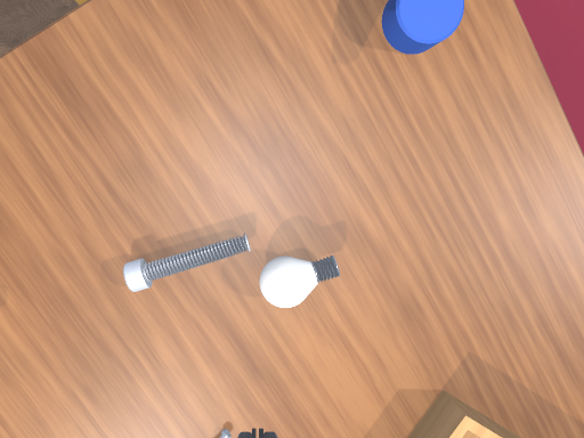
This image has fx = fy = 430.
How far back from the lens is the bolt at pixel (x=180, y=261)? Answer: Approx. 215 millimetres
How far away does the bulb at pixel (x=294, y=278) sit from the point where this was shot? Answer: Approx. 208 millimetres
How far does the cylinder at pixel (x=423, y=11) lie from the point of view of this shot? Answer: Approx. 202 millimetres
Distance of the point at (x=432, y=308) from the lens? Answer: Approx. 245 millimetres
